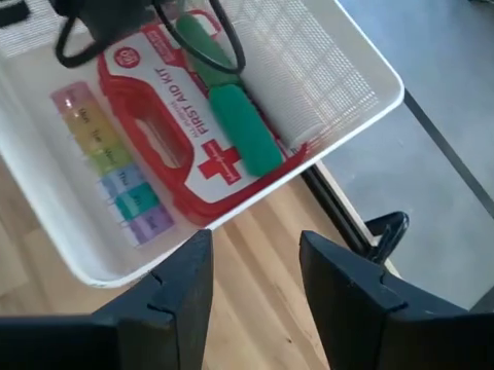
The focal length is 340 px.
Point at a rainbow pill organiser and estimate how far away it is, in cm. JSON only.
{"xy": [142, 216], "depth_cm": 40.5}
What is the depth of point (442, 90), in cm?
185.4
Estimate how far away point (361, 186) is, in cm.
152.9
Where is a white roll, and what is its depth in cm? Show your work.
Pixel: (275, 87)
Edges: (251, 95), (289, 71)
Span in pixels = √((289 − 251)² + (95 − 71)²) = 45 px
Actual span ≈ 5.2 cm
Depth = focal length × actual span / span in pixels = 340 × 5.2 / 45 = 39.3 cm
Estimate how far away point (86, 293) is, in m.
0.38
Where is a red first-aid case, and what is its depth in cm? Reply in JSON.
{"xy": [155, 93], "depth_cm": 39.2}
